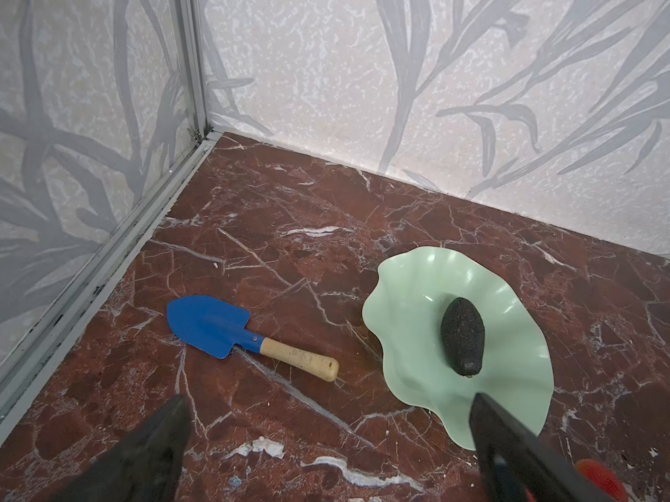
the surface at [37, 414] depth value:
25.2 centimetres
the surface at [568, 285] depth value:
52.1 centimetres
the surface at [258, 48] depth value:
48.3 centimetres
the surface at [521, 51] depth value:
44.6 centimetres
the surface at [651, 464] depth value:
35.9 centimetres
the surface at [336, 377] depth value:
33.2 centimetres
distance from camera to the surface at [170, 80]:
47.6 centimetres
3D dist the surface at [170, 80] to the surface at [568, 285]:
78.0 centimetres
